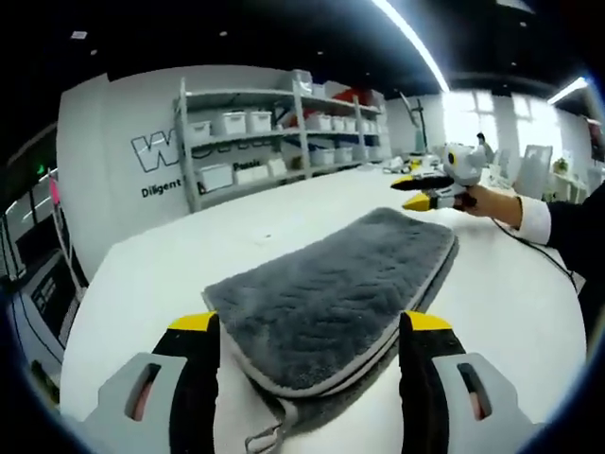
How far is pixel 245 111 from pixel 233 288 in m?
2.947

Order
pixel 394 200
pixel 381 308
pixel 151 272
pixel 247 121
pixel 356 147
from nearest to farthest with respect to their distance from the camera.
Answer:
1. pixel 381 308
2. pixel 151 272
3. pixel 394 200
4. pixel 247 121
5. pixel 356 147

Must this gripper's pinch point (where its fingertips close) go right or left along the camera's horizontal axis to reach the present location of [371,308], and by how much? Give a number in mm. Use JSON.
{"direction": "right", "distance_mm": 57}

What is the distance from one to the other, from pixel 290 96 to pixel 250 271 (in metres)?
2.758

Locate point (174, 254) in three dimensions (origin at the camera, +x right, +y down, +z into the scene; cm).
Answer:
(-30.2, 6.6, 38.6)

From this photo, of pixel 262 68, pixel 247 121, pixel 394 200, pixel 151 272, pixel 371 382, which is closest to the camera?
pixel 371 382

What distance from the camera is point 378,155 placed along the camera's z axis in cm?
431.0

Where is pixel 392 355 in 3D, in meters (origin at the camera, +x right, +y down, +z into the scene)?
(0.071, 0.106, 0.129)

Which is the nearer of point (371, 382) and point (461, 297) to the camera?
point (371, 382)

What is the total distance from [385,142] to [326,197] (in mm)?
4866

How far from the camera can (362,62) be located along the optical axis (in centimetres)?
283.8

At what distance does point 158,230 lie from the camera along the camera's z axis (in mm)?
628

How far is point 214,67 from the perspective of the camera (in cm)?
198.6

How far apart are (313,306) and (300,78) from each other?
3088mm

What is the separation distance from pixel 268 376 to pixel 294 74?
124.91 inches

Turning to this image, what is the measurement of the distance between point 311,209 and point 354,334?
0.461 metres

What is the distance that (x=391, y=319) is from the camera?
0.457ft

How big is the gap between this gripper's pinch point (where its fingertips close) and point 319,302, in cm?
5.0

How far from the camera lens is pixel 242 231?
475 millimetres

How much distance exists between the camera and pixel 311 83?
2.512m

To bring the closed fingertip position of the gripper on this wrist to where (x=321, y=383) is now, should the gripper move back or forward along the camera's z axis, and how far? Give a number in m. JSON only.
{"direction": "back", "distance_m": 0.029}

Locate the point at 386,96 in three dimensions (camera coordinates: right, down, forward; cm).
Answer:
(237.2, -382.4, 471.3)

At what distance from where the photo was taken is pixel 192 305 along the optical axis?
0.222 meters

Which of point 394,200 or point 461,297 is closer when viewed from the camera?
point 461,297

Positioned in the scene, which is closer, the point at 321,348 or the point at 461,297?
the point at 321,348

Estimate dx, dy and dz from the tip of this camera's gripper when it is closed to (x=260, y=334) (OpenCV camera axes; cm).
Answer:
(-3.3, 3.4, 1.3)

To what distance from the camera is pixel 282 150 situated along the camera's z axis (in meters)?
3.028
